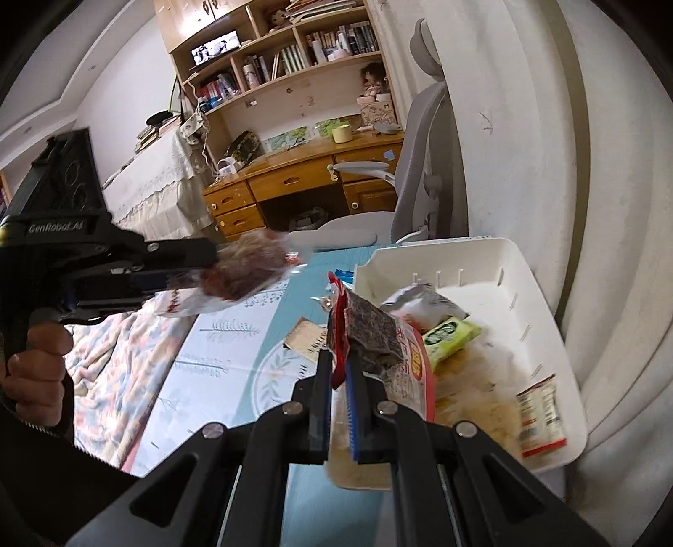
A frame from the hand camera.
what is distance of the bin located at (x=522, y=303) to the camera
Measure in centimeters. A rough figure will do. The depth is 29 cm.
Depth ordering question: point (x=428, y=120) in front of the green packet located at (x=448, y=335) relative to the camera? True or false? False.
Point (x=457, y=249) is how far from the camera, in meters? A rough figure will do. Its depth is about 0.35 m.
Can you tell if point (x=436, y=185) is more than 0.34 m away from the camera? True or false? True.
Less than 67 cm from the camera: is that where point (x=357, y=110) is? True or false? False.
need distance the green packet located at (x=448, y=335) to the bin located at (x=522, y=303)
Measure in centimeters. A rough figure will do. ~15 cm
